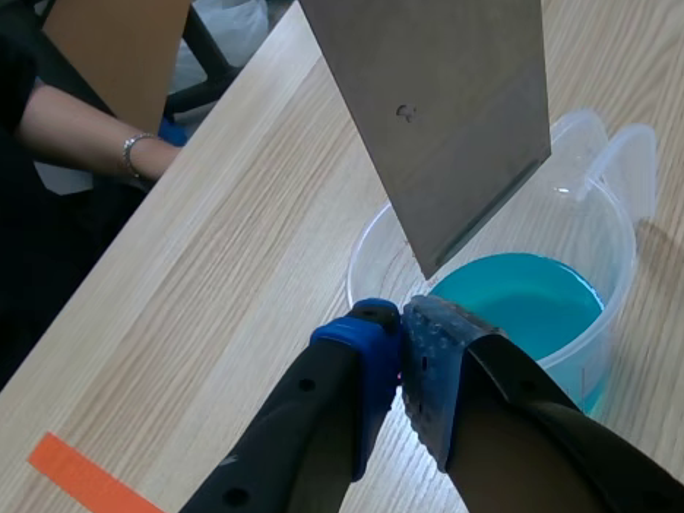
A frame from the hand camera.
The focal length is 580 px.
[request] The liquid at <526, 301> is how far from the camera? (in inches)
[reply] Roughly 9.6 in from the viewpoint.
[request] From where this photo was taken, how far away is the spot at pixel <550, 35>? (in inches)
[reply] Around 14.6 in.
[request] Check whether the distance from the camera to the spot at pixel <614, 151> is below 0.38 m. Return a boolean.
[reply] true
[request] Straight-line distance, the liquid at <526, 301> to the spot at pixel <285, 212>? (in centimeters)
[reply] My estimate is 17.8 cm.
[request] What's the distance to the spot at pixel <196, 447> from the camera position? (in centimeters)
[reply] I'd say 29.3 cm.
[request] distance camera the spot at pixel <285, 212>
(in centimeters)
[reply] 37.2 cm, roughly.
